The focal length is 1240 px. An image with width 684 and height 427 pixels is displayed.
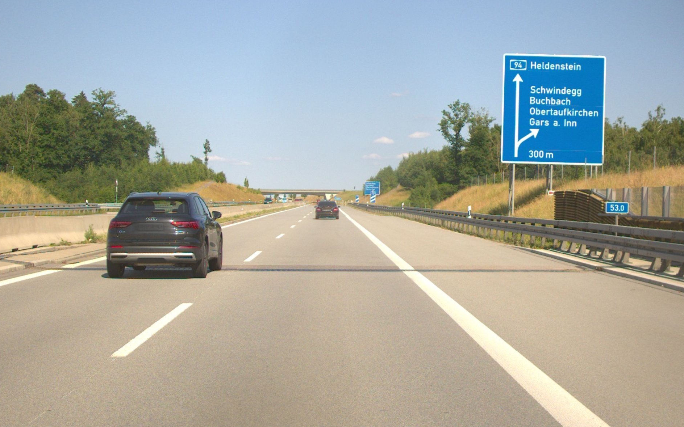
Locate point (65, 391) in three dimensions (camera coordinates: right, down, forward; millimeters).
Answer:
(-2139, 1372, 9612)

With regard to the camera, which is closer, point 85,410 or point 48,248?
point 85,410

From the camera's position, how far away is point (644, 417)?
28.5ft

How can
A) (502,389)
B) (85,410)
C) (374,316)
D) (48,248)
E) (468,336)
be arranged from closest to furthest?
(85,410)
(502,389)
(468,336)
(374,316)
(48,248)

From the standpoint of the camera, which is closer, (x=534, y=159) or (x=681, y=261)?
(x=681, y=261)

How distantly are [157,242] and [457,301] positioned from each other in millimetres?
5142

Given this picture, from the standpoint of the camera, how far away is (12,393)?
9.48 m

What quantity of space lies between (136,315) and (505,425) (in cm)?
842

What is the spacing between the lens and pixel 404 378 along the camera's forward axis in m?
10.4

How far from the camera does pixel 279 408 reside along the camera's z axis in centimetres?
896

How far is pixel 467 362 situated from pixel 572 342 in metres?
2.10

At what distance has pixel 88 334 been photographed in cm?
1357

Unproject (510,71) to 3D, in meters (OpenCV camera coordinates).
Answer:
(8.69, -7.32, 64.12)

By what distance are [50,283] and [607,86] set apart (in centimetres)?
4745

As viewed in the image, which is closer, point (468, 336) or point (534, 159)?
point (468, 336)

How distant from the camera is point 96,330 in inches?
549

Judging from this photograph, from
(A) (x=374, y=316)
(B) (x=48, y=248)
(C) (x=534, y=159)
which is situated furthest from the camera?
(C) (x=534, y=159)

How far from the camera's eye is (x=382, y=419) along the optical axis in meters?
8.57

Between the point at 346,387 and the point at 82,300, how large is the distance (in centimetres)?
874

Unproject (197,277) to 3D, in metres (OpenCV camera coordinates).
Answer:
(-2.40, 1.06, 20.71)

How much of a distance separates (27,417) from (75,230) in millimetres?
27497

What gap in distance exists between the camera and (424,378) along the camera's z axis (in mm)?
10433

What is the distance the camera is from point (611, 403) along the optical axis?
9264mm
